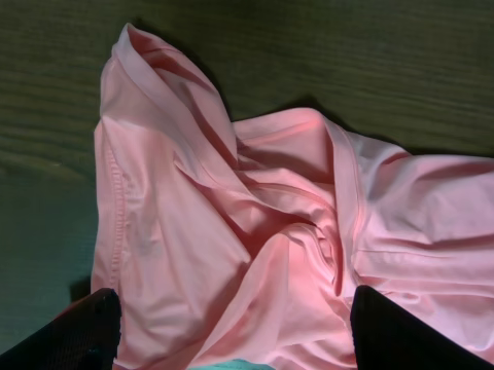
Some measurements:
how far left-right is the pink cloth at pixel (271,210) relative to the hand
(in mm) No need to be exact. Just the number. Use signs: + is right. +33
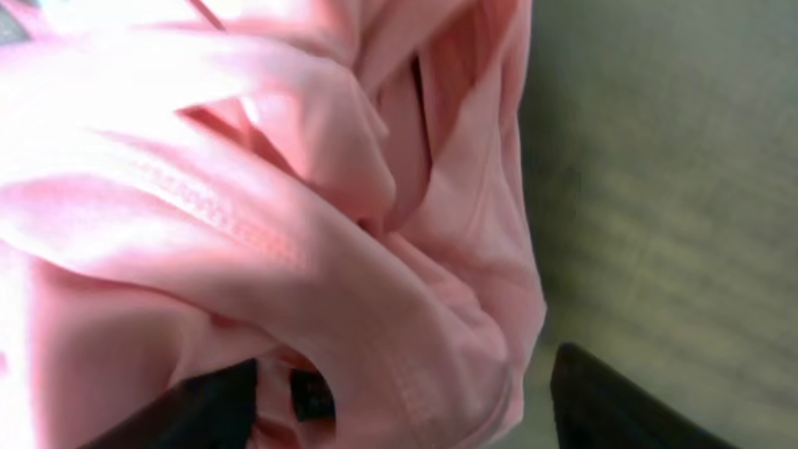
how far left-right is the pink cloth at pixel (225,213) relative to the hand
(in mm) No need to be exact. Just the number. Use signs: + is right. -33
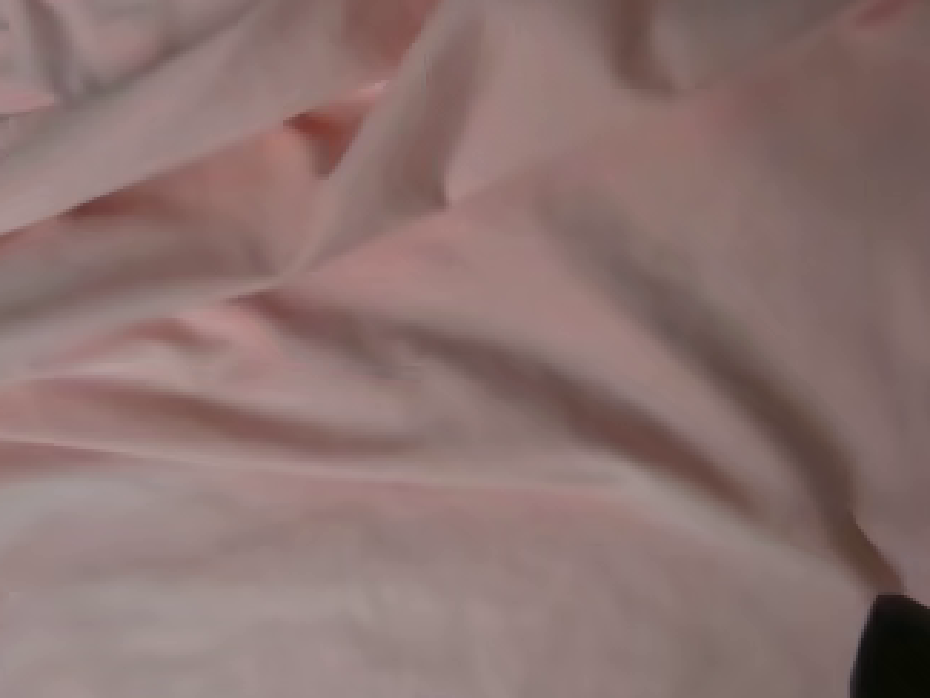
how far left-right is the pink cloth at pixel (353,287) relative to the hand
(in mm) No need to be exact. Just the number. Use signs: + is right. -16
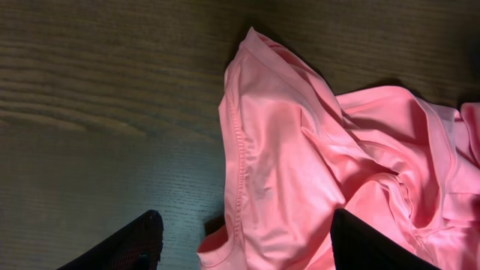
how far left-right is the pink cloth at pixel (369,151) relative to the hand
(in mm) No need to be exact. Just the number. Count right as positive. +129
